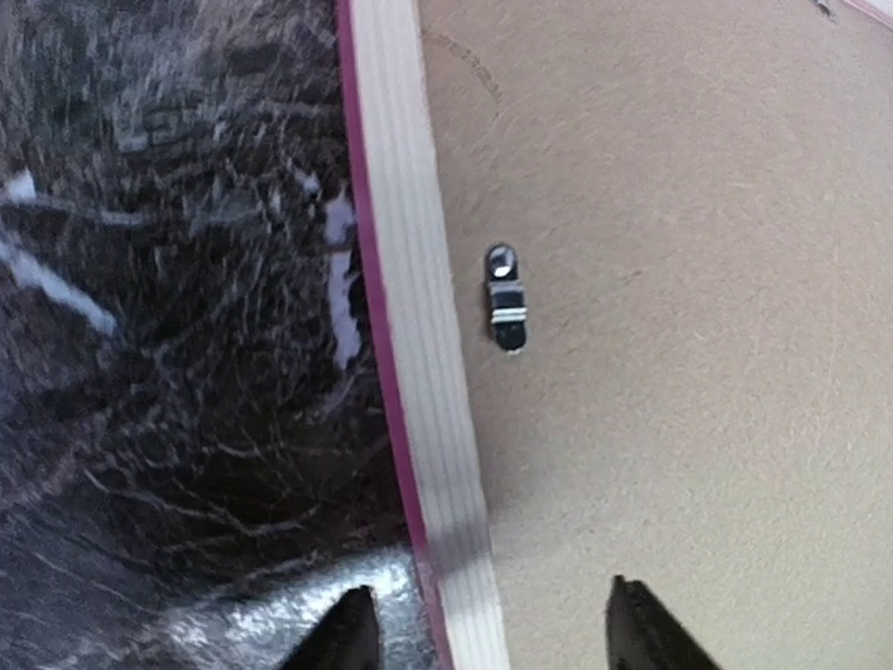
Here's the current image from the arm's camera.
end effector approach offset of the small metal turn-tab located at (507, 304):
6.1 cm.
